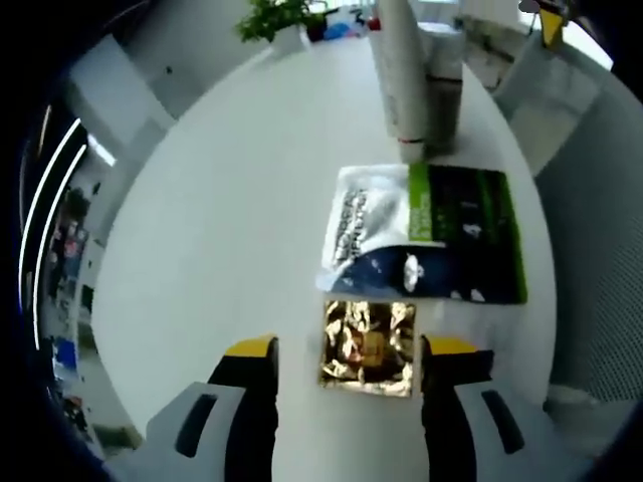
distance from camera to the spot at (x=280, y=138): 251 millimeters
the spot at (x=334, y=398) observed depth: 120 millimeters
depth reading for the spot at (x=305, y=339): 142 millimeters
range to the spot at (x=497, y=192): 144 millimeters
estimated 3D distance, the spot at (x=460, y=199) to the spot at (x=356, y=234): 90 millimeters
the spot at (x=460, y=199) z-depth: 150 millimeters
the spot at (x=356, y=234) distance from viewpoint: 163 millimeters
